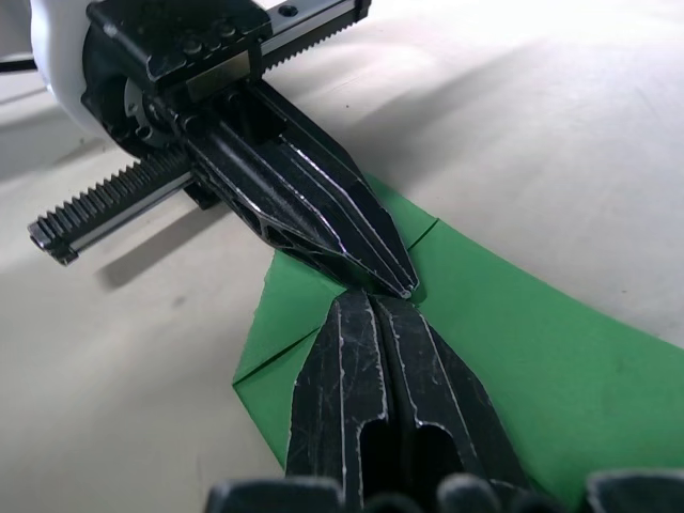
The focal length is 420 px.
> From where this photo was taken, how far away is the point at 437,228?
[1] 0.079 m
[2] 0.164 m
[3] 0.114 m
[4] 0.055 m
[3]
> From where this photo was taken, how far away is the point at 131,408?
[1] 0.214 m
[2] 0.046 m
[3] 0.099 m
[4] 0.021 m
[3]
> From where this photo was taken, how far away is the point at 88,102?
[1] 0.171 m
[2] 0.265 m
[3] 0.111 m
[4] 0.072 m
[3]
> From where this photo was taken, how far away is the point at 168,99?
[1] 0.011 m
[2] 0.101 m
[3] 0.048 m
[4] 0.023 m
[2]
